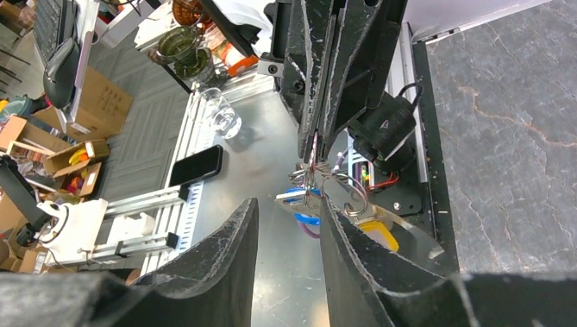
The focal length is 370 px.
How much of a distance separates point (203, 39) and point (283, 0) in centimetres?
83.3

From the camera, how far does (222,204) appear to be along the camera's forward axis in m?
0.756

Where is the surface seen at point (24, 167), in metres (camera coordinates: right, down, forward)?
(-1.913, 0.031, 2.696)

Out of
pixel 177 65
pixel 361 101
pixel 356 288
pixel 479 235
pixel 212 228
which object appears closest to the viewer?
pixel 356 288

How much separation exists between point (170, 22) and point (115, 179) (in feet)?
5.579

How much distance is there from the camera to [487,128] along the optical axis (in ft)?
1.805

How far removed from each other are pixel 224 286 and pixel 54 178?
3.124 metres

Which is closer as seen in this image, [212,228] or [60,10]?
[60,10]

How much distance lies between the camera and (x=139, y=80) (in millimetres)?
3104

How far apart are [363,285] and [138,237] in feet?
2.717

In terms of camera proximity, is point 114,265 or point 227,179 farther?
point 114,265

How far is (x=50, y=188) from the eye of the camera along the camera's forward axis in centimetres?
265.1

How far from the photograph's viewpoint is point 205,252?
0.301ft

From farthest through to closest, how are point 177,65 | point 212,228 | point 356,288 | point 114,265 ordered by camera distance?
1. point 177,65
2. point 114,265
3. point 212,228
4. point 356,288

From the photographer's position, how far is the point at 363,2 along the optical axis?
172 mm

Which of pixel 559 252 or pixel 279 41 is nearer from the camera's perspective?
pixel 279 41

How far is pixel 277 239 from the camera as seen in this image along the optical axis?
0.647 meters

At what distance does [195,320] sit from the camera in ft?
0.175

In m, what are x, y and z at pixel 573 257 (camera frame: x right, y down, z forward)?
(0.330, 0.109, 0.422)

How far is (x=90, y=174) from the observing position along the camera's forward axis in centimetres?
258.9

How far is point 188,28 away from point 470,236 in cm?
76.2

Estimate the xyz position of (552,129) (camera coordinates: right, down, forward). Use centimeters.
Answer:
(36.3, -4.6, 50.1)

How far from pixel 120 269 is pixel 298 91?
0.886 meters
